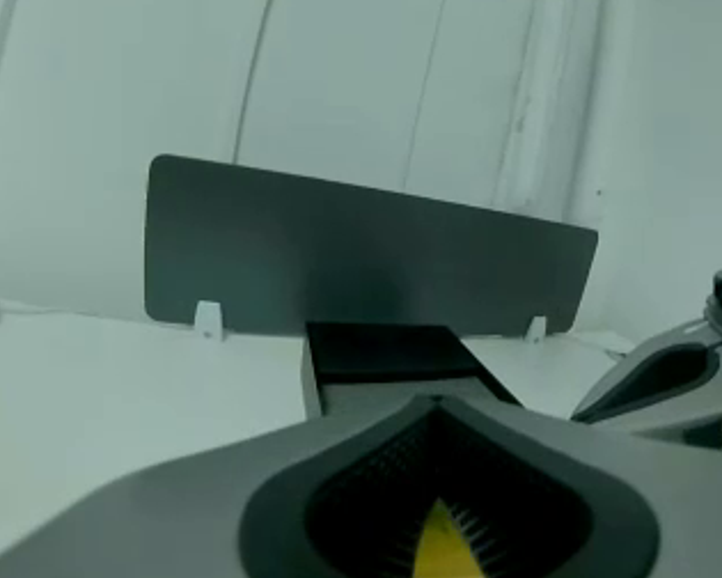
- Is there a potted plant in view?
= No, there's no potted plant in view.
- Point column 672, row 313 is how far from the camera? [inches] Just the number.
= 24.2
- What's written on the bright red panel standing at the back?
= The panel at the back is dark grey-green, not bright red, and has no visible writing.
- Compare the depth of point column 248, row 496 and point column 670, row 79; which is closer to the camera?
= point column 248, row 496
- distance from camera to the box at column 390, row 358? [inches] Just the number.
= 15.8
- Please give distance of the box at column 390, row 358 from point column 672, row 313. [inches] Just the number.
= 28.1
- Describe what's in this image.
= A wrist or gripper camera looks past grey gripper parts with a yellow tip toward a black-topped box on a white surface, with a dark panel held by white clips standing behind it against pale walls.
